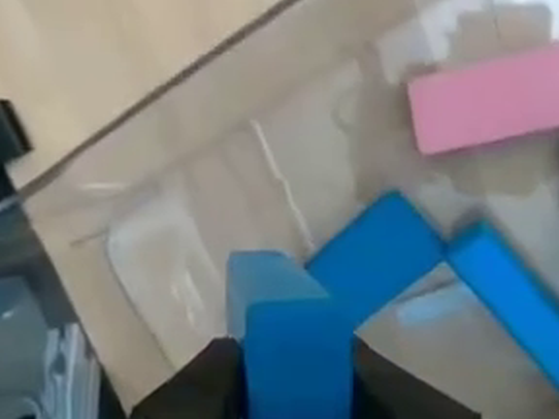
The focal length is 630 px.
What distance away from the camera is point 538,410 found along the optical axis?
0.761 feet

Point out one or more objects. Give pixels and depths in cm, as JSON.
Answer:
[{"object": "blue block", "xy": [292, 381], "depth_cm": 8.7}]

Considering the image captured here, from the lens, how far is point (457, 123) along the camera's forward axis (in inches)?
7.94

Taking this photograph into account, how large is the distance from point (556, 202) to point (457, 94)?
0.051m

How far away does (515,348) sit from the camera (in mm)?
229

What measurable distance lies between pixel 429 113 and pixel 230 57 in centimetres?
7.8

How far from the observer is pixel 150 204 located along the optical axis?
0.262m

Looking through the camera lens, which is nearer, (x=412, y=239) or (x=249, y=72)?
(x=412, y=239)

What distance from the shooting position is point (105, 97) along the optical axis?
25.6 cm

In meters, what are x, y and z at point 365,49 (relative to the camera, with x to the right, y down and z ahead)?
(0.029, -0.054, 0.222)

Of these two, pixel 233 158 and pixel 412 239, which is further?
pixel 233 158

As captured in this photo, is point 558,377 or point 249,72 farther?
point 249,72

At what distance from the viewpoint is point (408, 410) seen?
7.7cm

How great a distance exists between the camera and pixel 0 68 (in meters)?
0.269

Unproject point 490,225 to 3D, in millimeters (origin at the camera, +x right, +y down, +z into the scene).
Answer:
(71, 6, 221)

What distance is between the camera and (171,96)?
24.7 centimetres

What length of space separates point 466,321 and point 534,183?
55 millimetres

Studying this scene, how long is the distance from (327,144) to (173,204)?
0.069 metres
